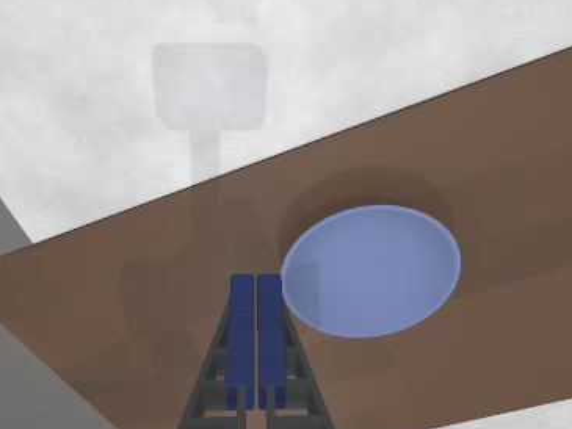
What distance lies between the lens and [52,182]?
252 millimetres

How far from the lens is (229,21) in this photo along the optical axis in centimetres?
20.4

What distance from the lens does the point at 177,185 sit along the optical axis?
0.256 meters

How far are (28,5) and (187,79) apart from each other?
78mm

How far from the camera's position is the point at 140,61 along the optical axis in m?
0.213

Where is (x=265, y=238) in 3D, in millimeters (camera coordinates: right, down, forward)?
(-13, 15, 279)

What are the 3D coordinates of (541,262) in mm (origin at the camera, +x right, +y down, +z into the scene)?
(170, 31, 299)

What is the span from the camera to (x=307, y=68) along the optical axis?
219 millimetres

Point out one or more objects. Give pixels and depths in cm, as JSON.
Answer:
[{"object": "bowl", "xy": [370, 271], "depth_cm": 29.3}]

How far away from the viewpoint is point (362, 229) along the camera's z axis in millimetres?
272

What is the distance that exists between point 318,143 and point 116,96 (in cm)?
11.0

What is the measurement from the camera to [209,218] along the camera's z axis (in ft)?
0.880

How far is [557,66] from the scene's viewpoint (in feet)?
0.725
